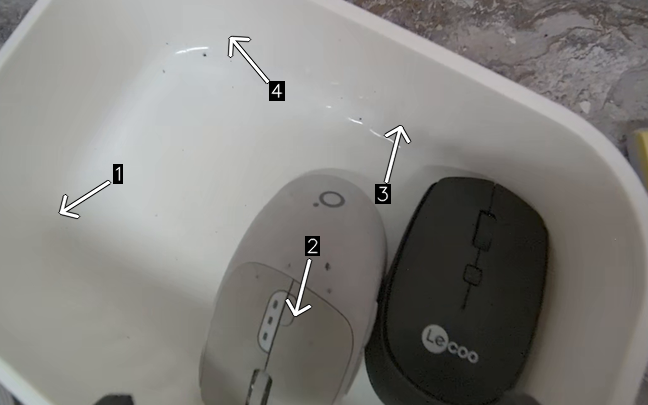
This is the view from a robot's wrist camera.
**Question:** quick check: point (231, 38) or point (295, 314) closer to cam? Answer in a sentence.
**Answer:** The nearer one is point (295, 314).

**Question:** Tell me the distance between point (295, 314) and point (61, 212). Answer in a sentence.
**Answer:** They're about 0.135 m apart.

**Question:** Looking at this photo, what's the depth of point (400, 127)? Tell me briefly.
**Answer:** About 0.202 m.

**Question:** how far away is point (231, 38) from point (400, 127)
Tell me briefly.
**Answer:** 0.095 m or so.

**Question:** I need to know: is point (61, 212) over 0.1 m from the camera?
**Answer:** Yes

